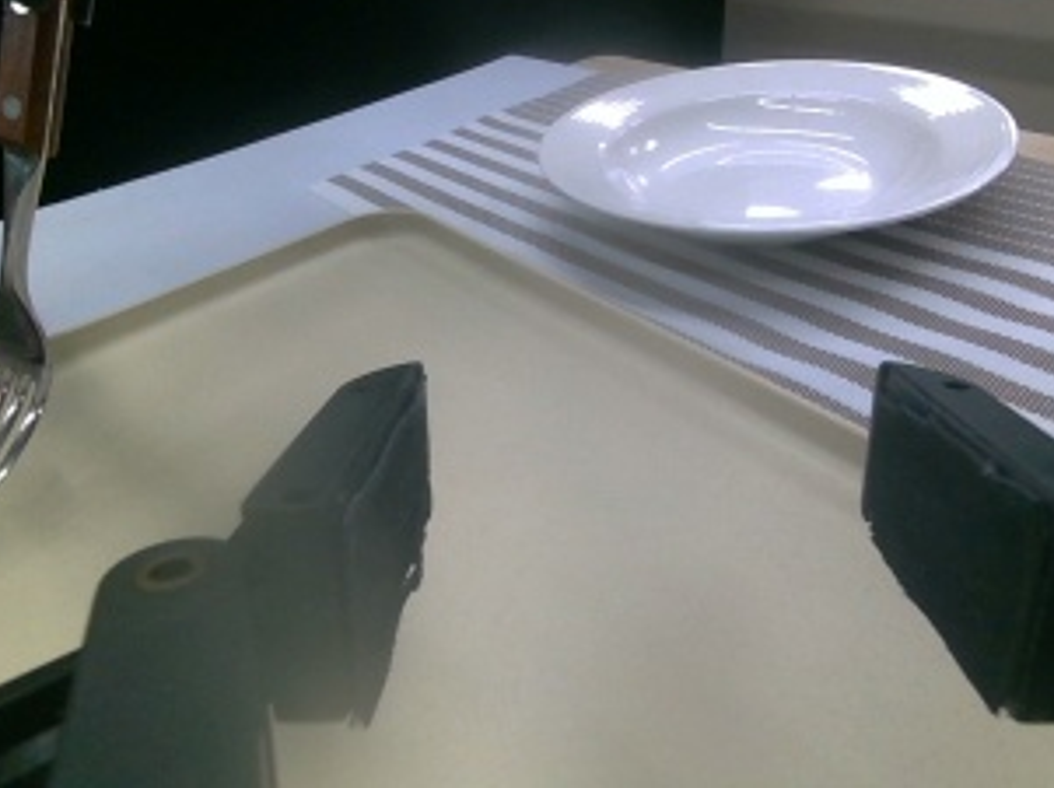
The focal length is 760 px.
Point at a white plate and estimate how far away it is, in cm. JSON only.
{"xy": [768, 148], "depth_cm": 39.7}
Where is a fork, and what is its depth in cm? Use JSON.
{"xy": [12, 390], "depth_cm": 23.7}
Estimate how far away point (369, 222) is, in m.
0.37
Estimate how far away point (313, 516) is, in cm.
6.9
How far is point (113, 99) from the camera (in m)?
0.71
